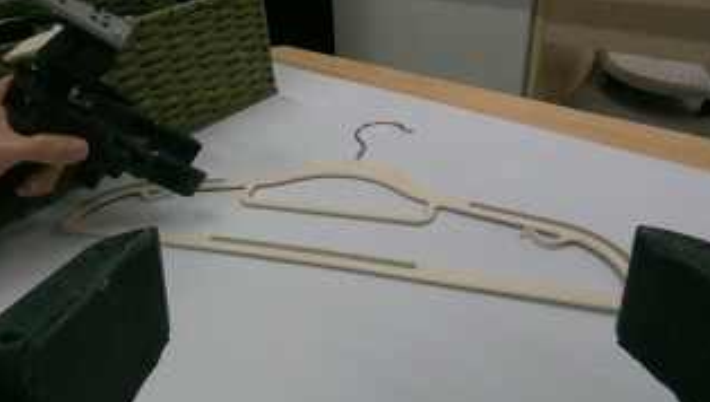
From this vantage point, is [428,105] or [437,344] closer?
[437,344]

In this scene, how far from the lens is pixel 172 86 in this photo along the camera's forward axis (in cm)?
46.6

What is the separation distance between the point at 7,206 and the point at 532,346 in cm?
35.9

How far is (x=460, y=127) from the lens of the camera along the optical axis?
0.463m

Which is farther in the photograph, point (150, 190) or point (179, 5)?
point (179, 5)

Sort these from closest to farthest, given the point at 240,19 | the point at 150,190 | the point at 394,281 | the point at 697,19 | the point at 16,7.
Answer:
the point at 394,281 → the point at 150,190 → the point at 240,19 → the point at 16,7 → the point at 697,19

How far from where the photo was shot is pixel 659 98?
5.814 ft

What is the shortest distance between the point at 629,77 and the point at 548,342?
1.794 m

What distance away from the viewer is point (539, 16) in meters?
1.420

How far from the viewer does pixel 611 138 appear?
0.461 m

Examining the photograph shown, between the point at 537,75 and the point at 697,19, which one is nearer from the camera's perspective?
the point at 697,19

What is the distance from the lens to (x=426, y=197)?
374mm

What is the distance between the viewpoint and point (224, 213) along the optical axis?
381mm

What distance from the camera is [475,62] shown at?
5.204 feet

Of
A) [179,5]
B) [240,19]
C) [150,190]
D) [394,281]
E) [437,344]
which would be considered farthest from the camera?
[240,19]

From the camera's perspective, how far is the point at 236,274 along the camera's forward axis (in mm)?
322

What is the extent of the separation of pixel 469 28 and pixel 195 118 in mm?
1249

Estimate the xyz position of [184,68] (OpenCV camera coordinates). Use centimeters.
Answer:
(-16.3, -12.6, 46.8)

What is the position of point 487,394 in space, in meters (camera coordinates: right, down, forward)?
(0.065, 0.095, 0.238)

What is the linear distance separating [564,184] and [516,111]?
0.552 feet

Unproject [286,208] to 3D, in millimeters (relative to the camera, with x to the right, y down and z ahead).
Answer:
(-53, 6, 378)

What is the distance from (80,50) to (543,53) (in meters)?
1.434

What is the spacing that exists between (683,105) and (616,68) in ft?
0.842
